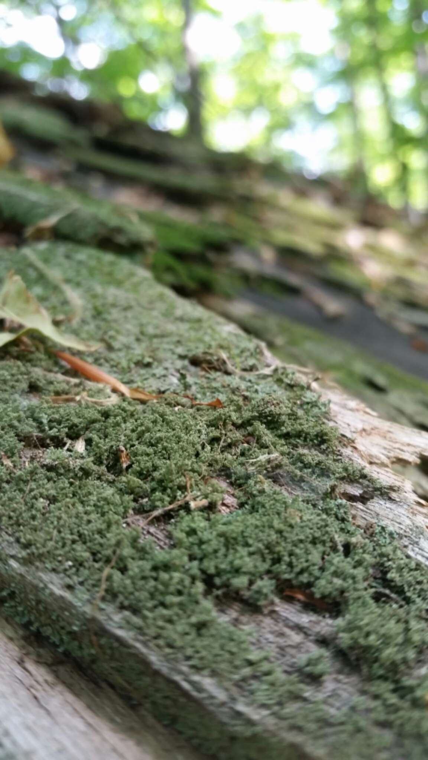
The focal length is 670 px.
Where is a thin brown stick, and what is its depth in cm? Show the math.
Position in the image: (104, 580)
Endpoints: (92, 614), (119, 545)
Size in the image = √((119 - 92)² + (614 - 545)²) = 74 px
Physical size ≈ 1.4 cm
Distance from the camera = focal length × physical size / size in the image = 670 × 1.4 / 74 = 12.7 cm
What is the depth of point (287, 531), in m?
0.136
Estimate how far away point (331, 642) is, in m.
0.127
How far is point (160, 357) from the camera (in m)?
0.187
